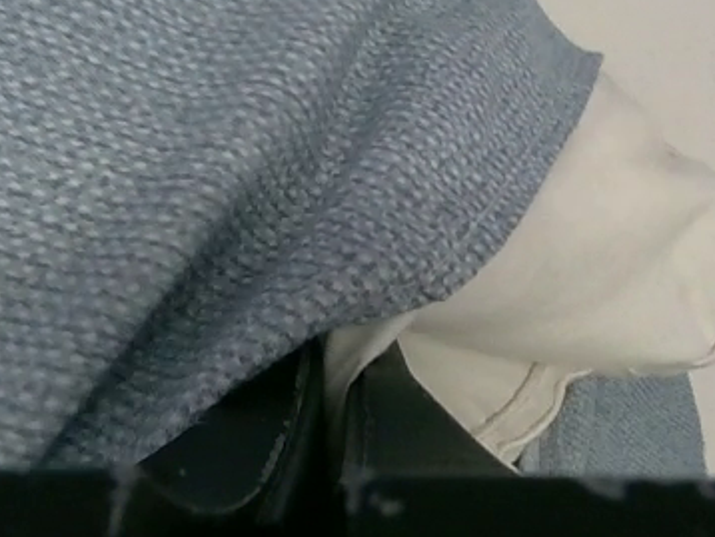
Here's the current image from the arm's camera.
What's the camera's distance to the surface at (674, 510)? I need it in metres. Just the number.
0.030

How far into the scene is the surface at (220, 488), counting from the camera? I need it in metres. Just the number.
0.068

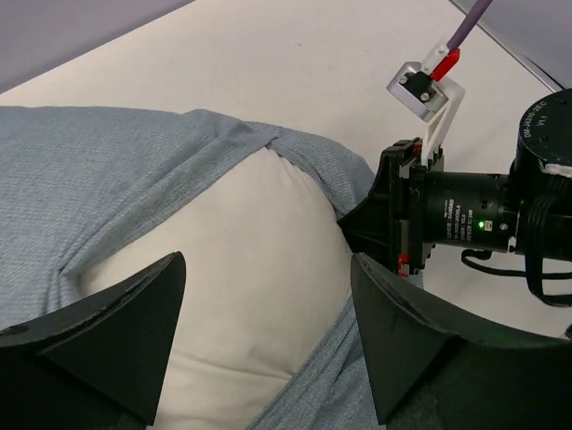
What's the camera's distance to the surface at (371, 261)? I need it in metres. Just the number.
0.129

How far into the scene is the surface at (155, 363), counting from the camera? I need it in metres. Just the number.
0.113

